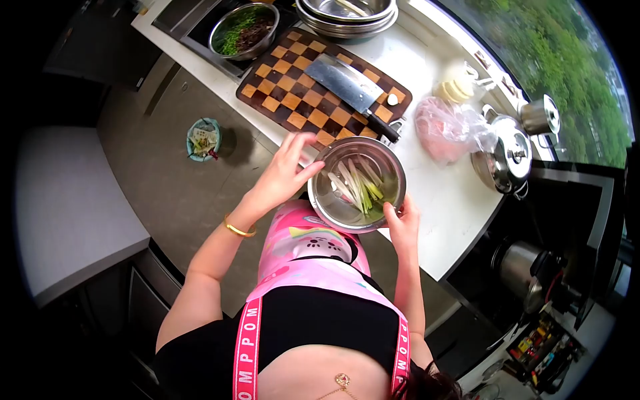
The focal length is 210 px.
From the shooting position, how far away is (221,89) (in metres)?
0.521

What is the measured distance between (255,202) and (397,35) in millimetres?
712

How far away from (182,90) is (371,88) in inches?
53.63

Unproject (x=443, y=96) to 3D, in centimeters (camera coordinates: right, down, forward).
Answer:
(31.6, -26.5, 45.2)

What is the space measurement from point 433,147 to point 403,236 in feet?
1.002

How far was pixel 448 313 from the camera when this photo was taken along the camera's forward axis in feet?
4.021

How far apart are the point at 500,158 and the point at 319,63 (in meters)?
0.551

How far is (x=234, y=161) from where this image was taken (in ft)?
3.961

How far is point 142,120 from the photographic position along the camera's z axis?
39.53 inches

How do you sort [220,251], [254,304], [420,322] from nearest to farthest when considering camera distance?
1. [254,304]
2. [220,251]
3. [420,322]

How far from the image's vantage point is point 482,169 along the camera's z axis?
19.02 inches

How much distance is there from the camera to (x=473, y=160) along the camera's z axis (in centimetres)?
50.9

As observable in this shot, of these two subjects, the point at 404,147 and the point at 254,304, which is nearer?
the point at 254,304

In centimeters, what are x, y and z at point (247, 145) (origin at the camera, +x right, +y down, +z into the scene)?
(-52.5, -31.0, 122.9)

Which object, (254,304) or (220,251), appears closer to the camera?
(254,304)

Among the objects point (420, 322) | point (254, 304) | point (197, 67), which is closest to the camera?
point (254, 304)

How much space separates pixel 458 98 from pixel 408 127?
17.7cm

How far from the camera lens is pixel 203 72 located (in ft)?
1.660

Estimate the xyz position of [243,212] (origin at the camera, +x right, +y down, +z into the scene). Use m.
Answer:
(-0.135, 0.030, 0.302)

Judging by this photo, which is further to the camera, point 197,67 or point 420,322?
point 197,67

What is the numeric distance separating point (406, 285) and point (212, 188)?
128.4cm

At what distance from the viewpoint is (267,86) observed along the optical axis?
1.620 feet

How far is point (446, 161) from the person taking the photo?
0.500 m
